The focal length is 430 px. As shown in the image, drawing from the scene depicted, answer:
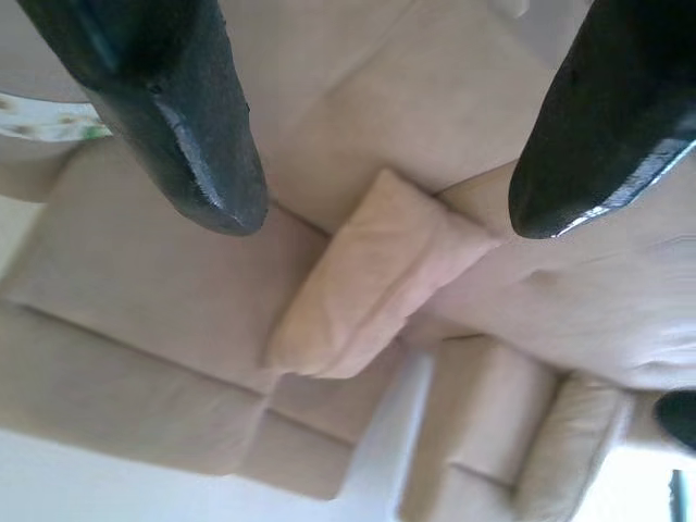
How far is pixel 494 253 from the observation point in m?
0.905

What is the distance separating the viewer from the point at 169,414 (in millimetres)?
890

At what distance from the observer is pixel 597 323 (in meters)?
1.048

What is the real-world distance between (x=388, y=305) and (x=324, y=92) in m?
0.401

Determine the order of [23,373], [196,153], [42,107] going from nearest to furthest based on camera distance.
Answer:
[196,153] < [42,107] < [23,373]

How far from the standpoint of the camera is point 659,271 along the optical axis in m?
0.841

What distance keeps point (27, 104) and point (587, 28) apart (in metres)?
0.756

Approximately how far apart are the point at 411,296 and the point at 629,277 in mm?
439

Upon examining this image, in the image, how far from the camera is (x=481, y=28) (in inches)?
19.92

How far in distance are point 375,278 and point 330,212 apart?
0.690 ft

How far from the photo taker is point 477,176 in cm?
75.1

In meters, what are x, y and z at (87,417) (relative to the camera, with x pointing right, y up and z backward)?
(-0.503, -0.279, -0.836)

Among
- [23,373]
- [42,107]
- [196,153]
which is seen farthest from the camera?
[23,373]

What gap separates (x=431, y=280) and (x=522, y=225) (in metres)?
0.738

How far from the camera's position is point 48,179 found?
0.866 m

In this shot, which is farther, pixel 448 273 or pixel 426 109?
pixel 448 273

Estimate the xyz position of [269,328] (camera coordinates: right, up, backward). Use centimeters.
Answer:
(-17.8, -12.8, -97.0)

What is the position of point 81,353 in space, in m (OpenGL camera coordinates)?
(-0.516, -0.159, -0.837)

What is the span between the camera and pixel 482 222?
830 millimetres

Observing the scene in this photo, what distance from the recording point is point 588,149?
2.81 inches

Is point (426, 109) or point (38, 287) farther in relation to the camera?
point (38, 287)
